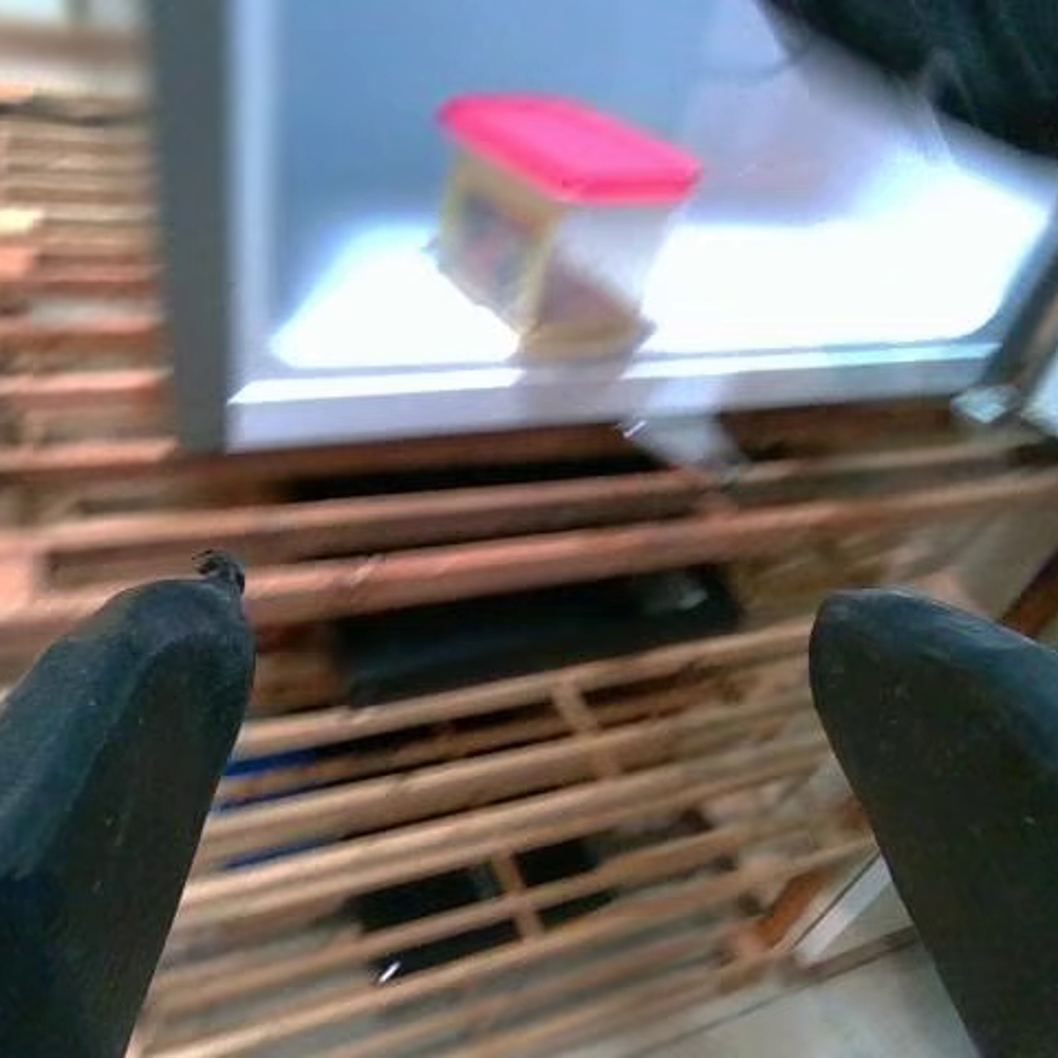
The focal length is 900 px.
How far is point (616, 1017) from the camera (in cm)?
82.8
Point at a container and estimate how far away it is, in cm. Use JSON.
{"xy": [560, 203], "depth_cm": 31.5}
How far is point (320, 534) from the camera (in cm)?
31.3
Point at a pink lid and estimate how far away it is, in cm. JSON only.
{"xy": [576, 153], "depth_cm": 32.0}
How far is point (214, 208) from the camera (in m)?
0.262
